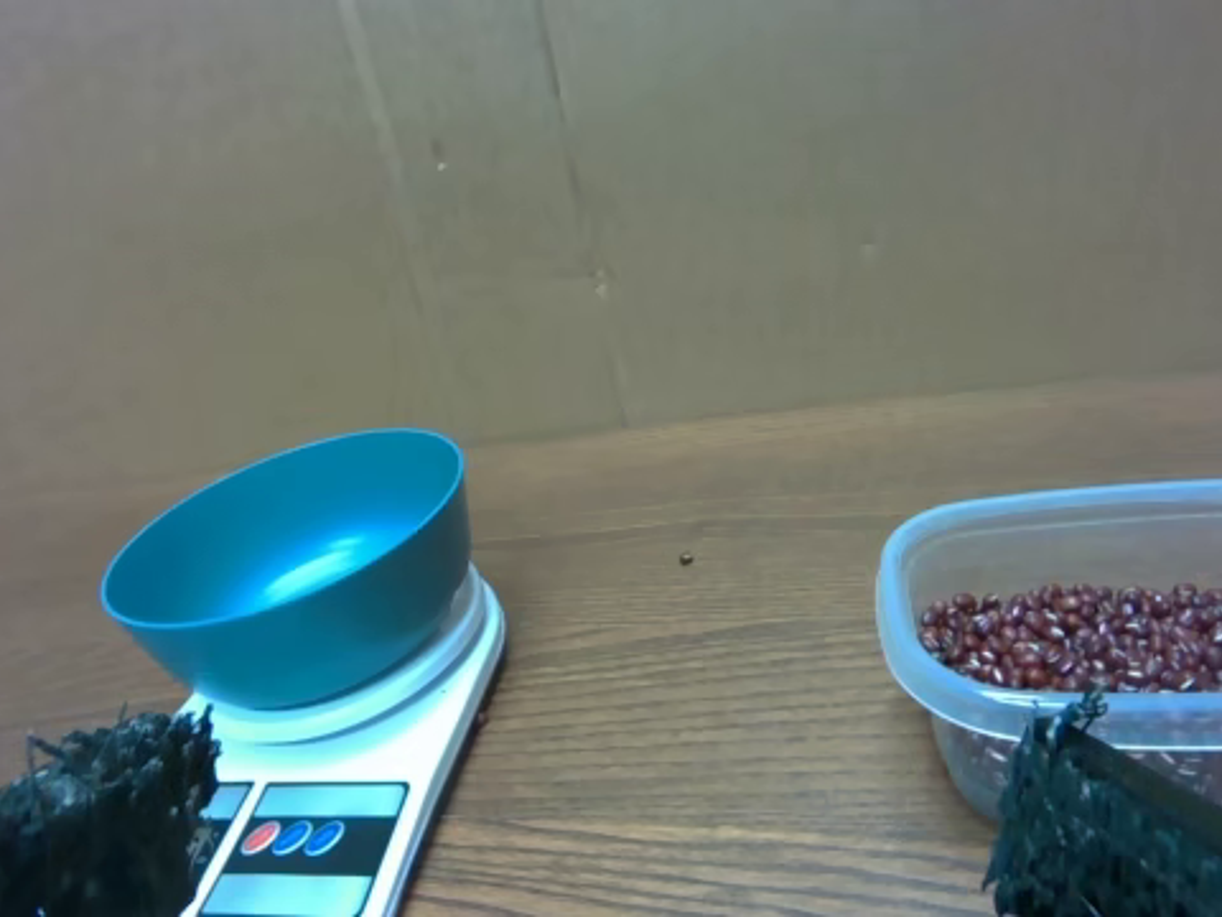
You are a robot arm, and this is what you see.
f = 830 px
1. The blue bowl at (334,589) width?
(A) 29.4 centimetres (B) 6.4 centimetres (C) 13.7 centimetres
C
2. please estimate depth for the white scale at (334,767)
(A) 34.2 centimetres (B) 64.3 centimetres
A
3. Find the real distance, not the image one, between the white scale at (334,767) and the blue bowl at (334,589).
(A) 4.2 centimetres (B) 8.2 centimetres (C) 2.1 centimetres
B
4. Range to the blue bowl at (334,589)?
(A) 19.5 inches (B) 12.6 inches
B
